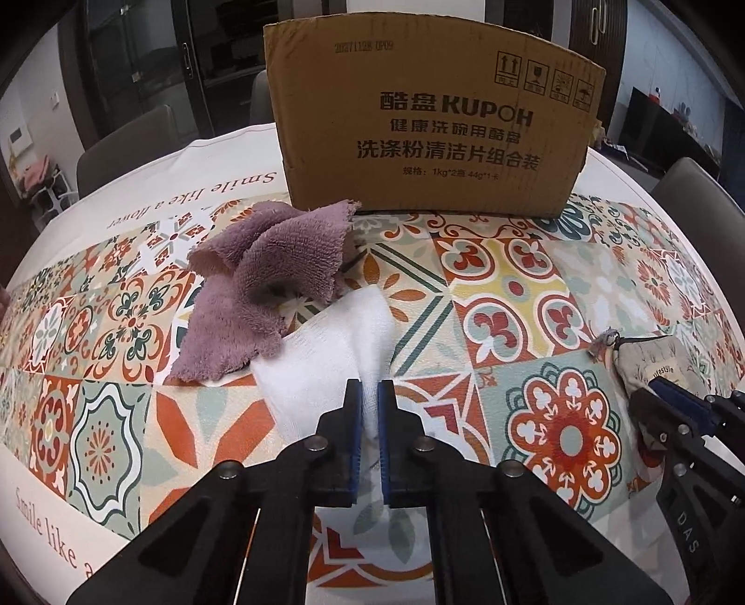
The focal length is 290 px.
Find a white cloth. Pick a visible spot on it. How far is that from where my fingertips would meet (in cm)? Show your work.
Where the fingertips would meet: pixel (368, 391), depth ≈ 13.1 cm
White cloth: pixel (348, 341), depth ≈ 14.2 cm
Forward = object depth − fingertip depth = 14.2 − 13.1 = 1.1 cm
Right of the fingertips ≈ -1.0 cm
Down from the fingertips ≈ -2.2 cm
Distance = √(forward² + right² + down²) = √(1.1² + (-1.0)² + (-2.2)²) = 2.7 cm
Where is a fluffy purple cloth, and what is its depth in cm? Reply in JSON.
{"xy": [283, 244], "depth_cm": 12.4}
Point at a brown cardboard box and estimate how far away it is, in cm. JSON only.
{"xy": [396, 110], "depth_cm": 14.1}
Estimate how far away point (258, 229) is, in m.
0.13
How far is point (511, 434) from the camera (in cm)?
11.4
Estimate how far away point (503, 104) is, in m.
0.13
